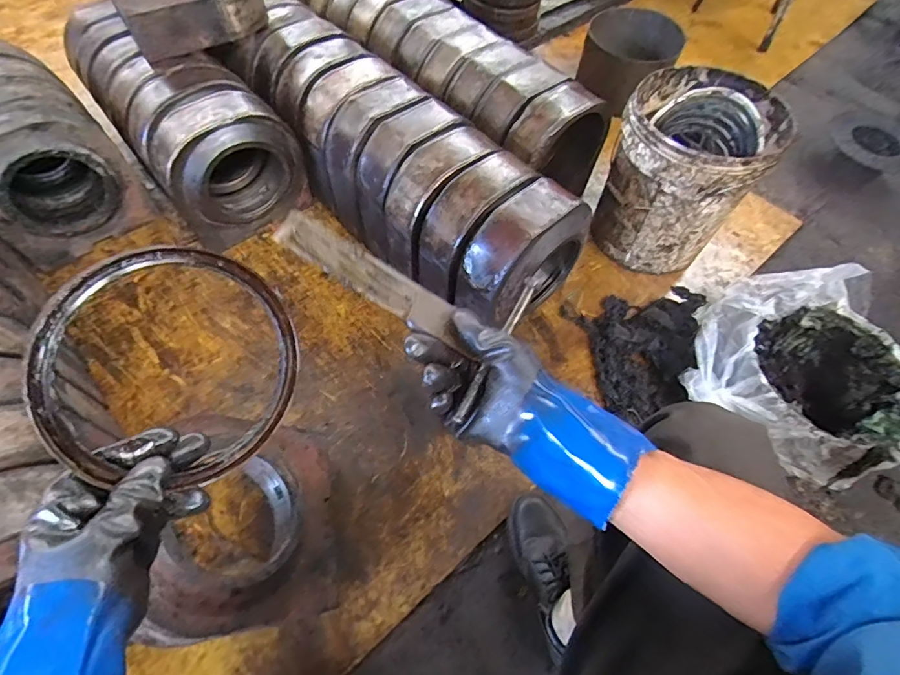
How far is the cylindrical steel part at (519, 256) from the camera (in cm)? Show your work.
Opposite edges: (564, 190), (480, 317)
True size ~ 29.6 cm
Size in pixels = sqrt((564 - 480)**2 + (317 - 190)**2) = 152 px
Focal length ~ 460 px
Distance from the camera = focal length * true size / size in pixels = 460 * 29.6 / 152 = 89.6 cm
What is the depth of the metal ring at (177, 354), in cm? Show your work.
Opposite edges: (24, 370), (298, 370)
True size ~ 22.4 cm
Size in pixels = 298 - 24 = 274 px
Distance from the camera = focal length * true size / size in pixels = 460 * 22.4 / 274 = 37.6 cm
